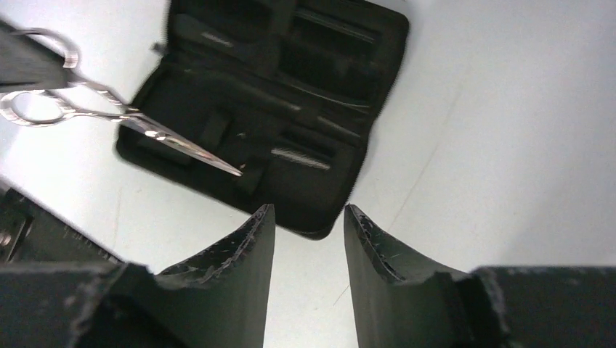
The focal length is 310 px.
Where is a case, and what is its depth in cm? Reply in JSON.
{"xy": [270, 83], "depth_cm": 28.9}
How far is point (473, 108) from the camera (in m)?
0.275
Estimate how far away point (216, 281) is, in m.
0.061
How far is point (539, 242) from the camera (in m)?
0.281
